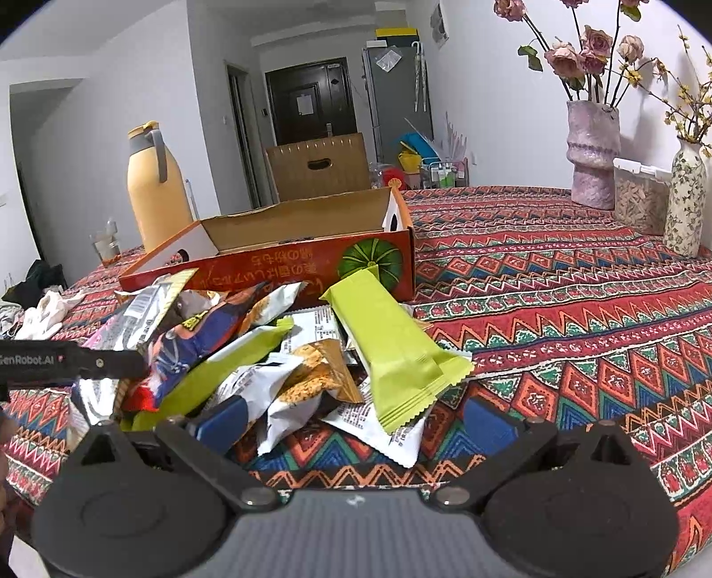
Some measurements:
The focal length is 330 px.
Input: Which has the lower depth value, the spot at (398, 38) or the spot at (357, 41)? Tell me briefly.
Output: The spot at (398, 38) sits closer.
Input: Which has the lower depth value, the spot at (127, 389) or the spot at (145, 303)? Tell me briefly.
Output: The spot at (127, 389) sits closer.
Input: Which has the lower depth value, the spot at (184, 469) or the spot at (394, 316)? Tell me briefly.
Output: The spot at (184, 469) sits closer.
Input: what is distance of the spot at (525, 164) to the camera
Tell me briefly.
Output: Close to 1109 millimetres.
